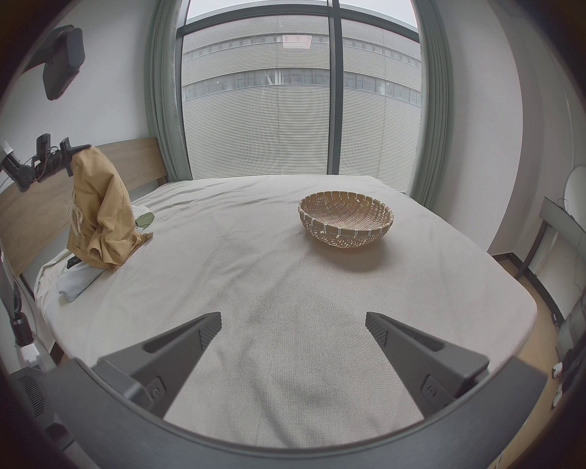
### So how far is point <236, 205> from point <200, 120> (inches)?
49.0 in

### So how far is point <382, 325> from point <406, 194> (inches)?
69.5 in

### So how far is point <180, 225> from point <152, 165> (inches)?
45.3 in

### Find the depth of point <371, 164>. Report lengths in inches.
51.6 in

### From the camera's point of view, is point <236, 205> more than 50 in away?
Nope

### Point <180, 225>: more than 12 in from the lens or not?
Yep

